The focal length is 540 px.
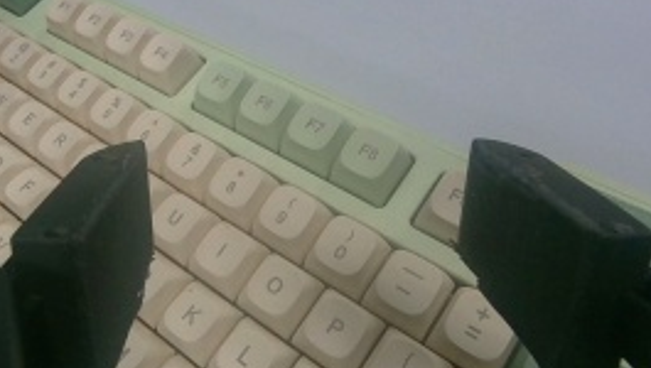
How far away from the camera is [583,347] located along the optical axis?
7.7 cm

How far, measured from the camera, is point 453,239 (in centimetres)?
14.5

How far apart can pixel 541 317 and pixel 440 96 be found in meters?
0.145

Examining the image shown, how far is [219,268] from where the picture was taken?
14.5cm

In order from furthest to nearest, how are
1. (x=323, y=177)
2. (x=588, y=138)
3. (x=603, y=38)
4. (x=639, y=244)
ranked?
(x=603, y=38) > (x=588, y=138) > (x=323, y=177) > (x=639, y=244)

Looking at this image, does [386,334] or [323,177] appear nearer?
[386,334]

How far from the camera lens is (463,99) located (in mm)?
213

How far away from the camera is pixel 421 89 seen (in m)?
0.218

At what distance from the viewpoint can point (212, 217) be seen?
15.5 centimetres

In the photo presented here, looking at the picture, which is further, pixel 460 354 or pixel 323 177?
pixel 323 177

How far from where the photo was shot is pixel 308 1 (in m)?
0.252

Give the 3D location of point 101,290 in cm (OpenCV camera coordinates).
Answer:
(-3.2, 1.5, 7.2)

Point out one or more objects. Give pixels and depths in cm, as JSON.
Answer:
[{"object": "keyboard", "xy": [241, 195], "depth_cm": 15.3}]

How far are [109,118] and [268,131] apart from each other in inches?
2.22

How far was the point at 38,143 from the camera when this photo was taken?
0.576 ft

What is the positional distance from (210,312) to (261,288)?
1.5 cm

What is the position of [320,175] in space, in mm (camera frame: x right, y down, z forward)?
(-2, -3, 161)

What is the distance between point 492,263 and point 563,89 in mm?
143
